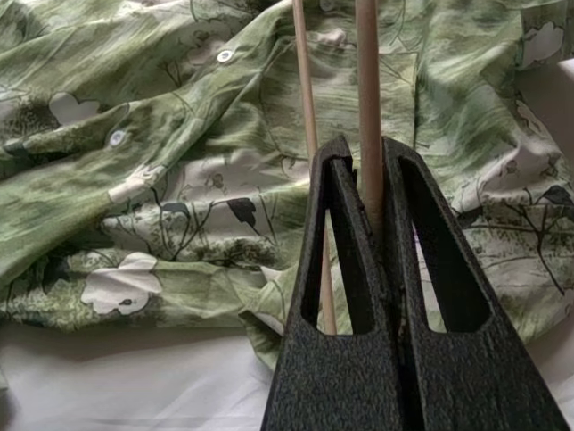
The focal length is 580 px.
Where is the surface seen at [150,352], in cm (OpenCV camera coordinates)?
(-8.1, 8.1, 35.6)

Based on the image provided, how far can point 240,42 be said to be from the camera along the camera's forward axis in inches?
17.28

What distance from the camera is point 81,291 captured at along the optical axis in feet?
1.185

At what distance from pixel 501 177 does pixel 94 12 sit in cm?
36.1

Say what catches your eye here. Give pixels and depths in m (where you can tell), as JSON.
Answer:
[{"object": "hanger rod", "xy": [364, 34]}, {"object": "shirt", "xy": [110, 149], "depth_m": 0.417}]

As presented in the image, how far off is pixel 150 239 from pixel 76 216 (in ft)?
0.162

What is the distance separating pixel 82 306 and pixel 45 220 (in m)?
0.070

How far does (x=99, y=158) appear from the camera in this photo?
1.360 ft

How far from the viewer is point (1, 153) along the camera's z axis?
0.408m

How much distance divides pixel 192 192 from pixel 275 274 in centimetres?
8.4

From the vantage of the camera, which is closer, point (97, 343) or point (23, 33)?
point (97, 343)

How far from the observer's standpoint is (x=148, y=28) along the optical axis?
0.446 metres

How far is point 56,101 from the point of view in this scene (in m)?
0.438

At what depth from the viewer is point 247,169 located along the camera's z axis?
399 millimetres

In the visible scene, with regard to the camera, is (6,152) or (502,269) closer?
(502,269)

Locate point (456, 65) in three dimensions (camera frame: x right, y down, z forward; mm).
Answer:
(115, -101, 376)

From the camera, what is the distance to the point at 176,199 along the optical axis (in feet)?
1.297
